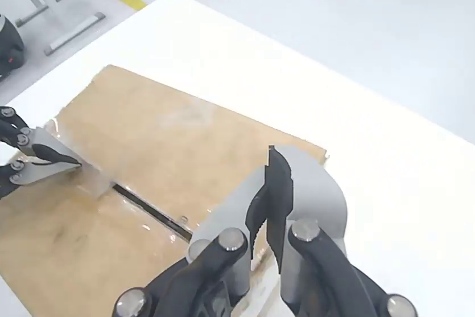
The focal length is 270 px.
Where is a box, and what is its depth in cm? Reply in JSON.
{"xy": [145, 144], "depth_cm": 27.6}
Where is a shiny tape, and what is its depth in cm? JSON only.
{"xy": [97, 185], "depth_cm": 26.3}
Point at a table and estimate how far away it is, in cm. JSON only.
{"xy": [430, 219], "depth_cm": 34.9}
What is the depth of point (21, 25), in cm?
203.5
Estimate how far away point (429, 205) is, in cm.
35.7
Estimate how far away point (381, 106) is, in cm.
44.4
